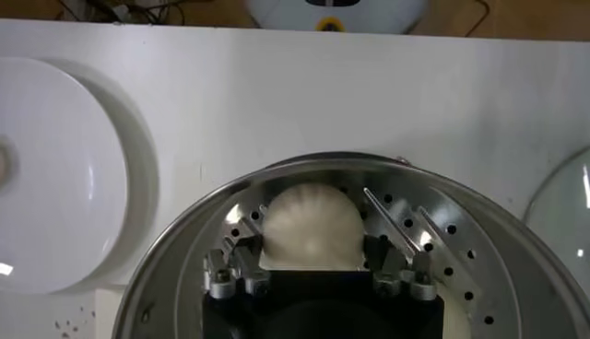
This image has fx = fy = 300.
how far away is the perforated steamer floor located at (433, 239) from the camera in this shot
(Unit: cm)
Roughly 23.8 cm.
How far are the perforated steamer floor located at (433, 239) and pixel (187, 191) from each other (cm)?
Roughly 31.1 cm.
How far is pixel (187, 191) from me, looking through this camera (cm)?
Roughly 41.0 cm.
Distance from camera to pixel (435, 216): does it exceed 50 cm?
No.
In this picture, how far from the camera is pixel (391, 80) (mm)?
Roughly 372 mm.
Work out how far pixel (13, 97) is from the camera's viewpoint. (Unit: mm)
Roughly 417 mm.
